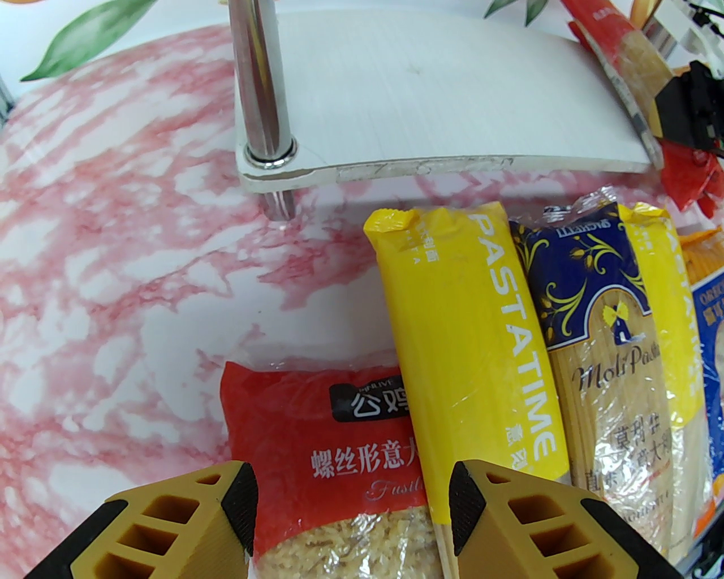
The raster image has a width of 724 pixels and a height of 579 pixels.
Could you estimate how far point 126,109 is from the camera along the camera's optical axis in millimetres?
295

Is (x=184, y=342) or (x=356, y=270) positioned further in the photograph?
(x=356, y=270)

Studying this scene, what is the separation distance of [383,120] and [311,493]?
0.210 m

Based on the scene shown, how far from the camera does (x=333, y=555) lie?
147mm

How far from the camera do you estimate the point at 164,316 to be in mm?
229

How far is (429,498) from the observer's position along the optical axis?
15.2 cm

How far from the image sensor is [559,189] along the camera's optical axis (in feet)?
0.975

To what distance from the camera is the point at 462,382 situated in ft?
0.523

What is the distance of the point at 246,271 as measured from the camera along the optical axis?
0.245 m

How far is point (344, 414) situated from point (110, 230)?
0.735 ft

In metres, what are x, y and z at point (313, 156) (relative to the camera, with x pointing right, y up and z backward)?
(-0.021, 0.075, -0.203)

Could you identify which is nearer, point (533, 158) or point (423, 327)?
point (423, 327)

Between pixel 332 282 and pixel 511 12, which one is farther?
pixel 511 12

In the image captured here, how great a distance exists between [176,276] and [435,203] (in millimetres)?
193

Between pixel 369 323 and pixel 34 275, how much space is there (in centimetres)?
27.7

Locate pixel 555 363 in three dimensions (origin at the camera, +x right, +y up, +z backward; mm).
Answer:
(104, -36, -171)

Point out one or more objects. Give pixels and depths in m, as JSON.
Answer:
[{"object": "red fusilli bag", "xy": [317, 452], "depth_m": 0.165}, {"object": "yellow spaghetti pack", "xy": [464, 340], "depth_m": 0.165}]

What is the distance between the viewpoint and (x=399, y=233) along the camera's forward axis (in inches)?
7.13
